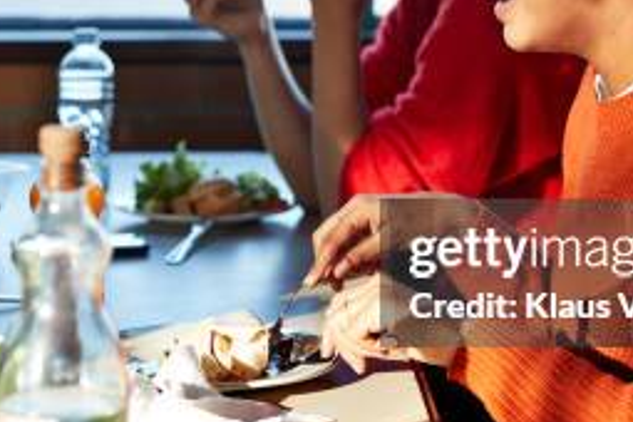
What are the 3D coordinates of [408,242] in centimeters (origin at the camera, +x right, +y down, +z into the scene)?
(8, 3, 177)

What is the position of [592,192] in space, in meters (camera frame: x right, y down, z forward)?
(0.24, -0.02, 1.76)

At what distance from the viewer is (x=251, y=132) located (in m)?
3.77

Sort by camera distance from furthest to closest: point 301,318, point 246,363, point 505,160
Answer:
point 505,160, point 301,318, point 246,363

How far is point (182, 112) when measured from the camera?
12.3ft

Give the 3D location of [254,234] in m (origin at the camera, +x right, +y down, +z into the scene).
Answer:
(-0.07, 0.03, 2.40)

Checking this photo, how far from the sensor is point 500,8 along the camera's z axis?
5.90 ft

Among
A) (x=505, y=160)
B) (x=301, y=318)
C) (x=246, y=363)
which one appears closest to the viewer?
(x=246, y=363)

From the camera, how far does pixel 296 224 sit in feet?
8.13

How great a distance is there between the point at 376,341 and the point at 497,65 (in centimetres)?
80

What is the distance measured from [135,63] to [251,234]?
1.40 metres

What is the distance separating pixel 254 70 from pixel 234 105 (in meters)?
1.05

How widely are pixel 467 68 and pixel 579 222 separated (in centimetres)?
55

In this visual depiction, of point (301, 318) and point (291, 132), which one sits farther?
point (291, 132)

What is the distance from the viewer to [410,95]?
7.70 feet

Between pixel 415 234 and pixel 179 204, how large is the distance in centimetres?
73

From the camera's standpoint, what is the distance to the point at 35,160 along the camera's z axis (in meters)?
2.97

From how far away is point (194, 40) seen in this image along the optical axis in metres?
3.74

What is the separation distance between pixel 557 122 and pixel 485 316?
0.79 m

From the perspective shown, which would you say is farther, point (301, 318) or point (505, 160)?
point (505, 160)

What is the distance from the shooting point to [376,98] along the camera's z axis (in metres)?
2.84

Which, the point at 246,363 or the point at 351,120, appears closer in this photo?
the point at 246,363

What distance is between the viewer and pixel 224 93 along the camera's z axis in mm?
3753
